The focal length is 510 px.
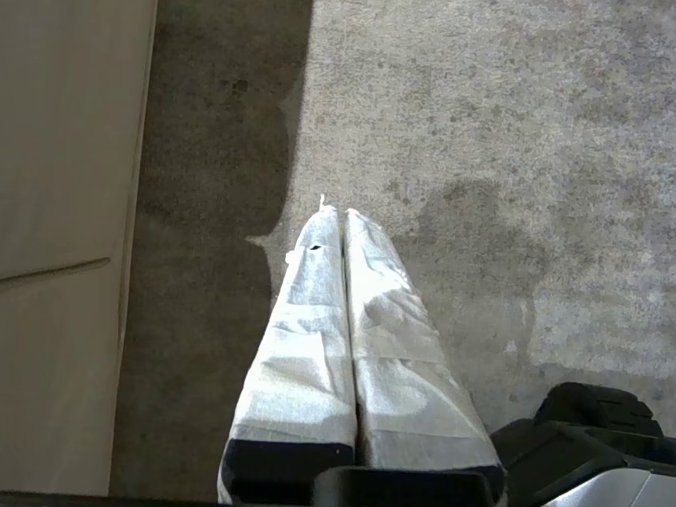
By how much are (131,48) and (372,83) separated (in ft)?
1.00

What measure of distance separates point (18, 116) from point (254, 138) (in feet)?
1.25

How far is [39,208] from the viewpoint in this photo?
225mm

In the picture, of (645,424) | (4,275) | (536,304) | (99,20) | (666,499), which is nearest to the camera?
(4,275)

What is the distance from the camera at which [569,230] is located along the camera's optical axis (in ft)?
1.98

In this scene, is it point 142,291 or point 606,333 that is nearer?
point 142,291

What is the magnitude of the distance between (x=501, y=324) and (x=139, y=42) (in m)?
0.47

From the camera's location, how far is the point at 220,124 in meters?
0.56

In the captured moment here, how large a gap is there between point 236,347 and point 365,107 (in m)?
0.31

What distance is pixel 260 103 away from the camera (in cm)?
55.9

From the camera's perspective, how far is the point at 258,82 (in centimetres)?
55.7

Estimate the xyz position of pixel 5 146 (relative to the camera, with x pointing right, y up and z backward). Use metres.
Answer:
(-0.125, 0.040, -0.180)

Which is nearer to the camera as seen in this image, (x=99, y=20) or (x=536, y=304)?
(x=99, y=20)

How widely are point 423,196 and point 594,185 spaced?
0.20m

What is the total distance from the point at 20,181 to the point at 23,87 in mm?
38

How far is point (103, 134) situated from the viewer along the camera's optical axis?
11.43 inches

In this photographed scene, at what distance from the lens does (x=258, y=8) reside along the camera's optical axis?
552 millimetres

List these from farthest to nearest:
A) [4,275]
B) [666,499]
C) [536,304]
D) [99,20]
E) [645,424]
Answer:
[536,304] > [645,424] > [666,499] > [99,20] > [4,275]

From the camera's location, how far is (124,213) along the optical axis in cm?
38.6

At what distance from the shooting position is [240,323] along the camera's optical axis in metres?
0.57

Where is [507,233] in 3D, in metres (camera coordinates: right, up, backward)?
(0.191, 0.023, -0.597)

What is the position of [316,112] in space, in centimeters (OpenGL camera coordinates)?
(-2.5, 15.7, -56.6)

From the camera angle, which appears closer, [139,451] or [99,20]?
[99,20]
